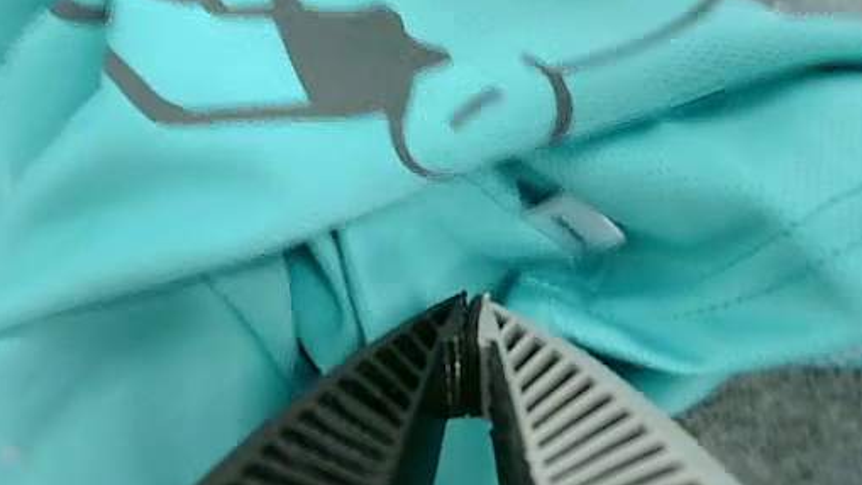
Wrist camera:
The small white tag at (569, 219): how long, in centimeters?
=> 1.5 cm
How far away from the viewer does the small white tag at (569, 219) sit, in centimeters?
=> 13.7 cm
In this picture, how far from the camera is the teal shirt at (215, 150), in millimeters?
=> 125 mm
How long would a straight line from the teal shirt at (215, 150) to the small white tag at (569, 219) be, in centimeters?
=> 6.1 cm
